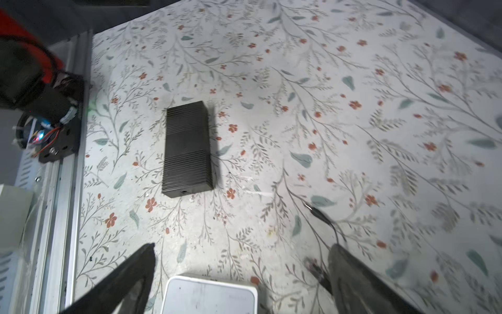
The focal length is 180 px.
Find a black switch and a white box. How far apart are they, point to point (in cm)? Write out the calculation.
Black switch: pixel (188, 149), depth: about 26.7 cm
White box: pixel (209, 294), depth: about 18.9 cm
Difference across the image: about 15.5 cm
Depth difference = 26.7 - 18.9 = 7.8 cm
Total distance = sqrt(difference across the image^2 + depth difference^2) = sqrt(15.5^2 + 7.8^2) = 17.4 cm
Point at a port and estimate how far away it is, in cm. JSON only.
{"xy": [184, 191], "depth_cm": 25.2}
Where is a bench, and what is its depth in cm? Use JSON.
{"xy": [272, 81], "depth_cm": 33.0}
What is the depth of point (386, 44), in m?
0.326
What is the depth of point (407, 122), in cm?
25.8
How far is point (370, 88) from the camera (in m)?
0.292
